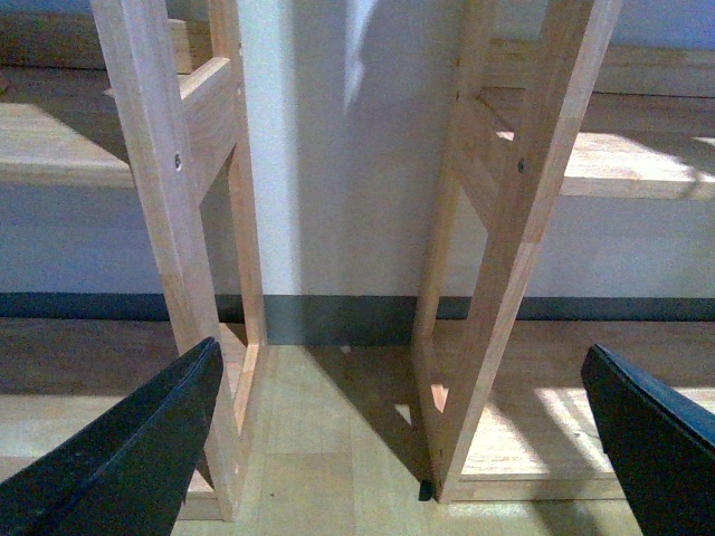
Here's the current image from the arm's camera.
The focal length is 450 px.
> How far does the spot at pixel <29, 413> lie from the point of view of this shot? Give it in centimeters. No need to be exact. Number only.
60
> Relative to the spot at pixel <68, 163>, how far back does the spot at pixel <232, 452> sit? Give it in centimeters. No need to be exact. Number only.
22
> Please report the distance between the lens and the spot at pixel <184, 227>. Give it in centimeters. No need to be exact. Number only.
34
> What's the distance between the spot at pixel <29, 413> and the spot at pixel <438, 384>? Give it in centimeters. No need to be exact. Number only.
57
